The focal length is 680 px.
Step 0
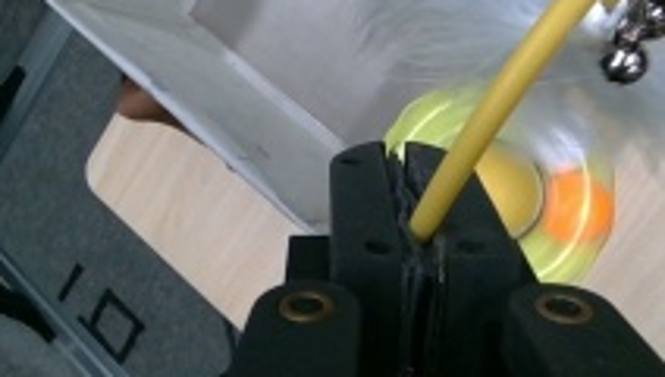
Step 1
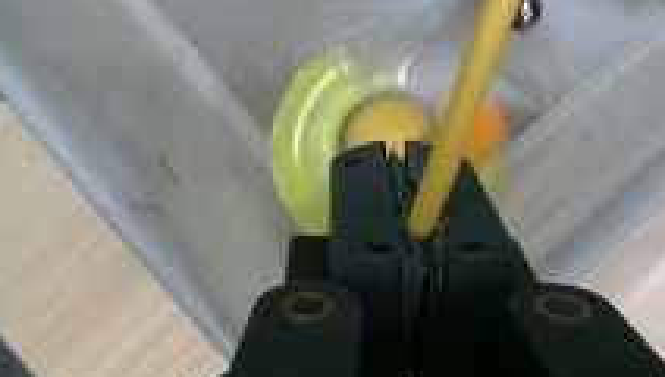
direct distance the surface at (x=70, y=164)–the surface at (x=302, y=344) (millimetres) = 111
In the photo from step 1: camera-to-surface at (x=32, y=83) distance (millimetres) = 166
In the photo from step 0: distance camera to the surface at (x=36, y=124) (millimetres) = 1465
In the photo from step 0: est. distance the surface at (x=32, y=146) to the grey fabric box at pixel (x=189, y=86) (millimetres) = 1182
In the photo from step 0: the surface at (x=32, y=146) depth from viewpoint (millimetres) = 1474
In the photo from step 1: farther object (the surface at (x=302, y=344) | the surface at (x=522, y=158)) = surface at (x=522, y=158)
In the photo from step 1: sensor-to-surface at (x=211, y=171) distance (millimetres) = 254
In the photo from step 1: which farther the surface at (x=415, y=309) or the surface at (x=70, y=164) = surface at (x=70, y=164)
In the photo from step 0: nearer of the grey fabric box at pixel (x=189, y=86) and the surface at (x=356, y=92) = grey fabric box at pixel (x=189, y=86)
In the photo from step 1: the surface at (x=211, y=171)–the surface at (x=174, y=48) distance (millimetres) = 118
